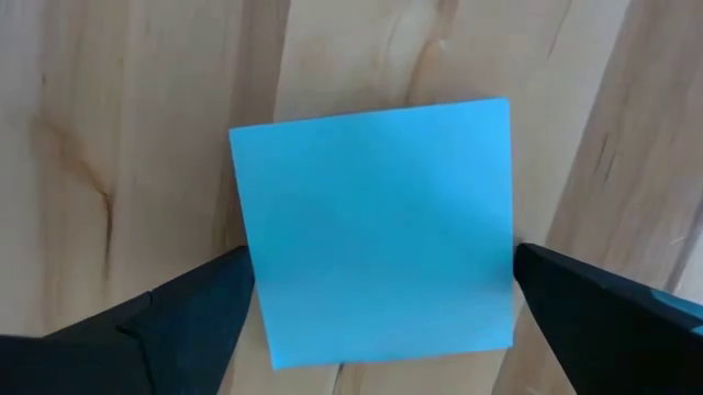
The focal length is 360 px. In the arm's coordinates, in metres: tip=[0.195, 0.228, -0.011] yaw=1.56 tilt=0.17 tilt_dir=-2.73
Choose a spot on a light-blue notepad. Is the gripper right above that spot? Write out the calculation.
Light-blue notepad: at (377, 196)
Where the gripper would land: (392, 259)
Error right in the picture ≈ -0.005 m
Error up in the picture ≈ 0.022 m
Picture right, in the arm's axes = (cos(yaw), sin(yaw)) = (cos(1.56), sin(1.56)) = (0.011, 1.000)
Picture up, in the arm's axes = (-sin(yaw), cos(yaw)) = (-1.000, 0.011)
Move = error right × picture right + error up × picture up = -0.005 × (0.011, 1.000) + 0.022 × (-1.000, 0.011) = (-0.022, -0.005) m
New position = tip + move = (0.195, 0.228) + (-0.022, -0.005) = (0.173, 0.223) m
Distance to move = √((-0.022)² + (-0.005)²) = 0.023 m
Lined up (within 0.02 m)? 0.023 ≥ 0.02, so no
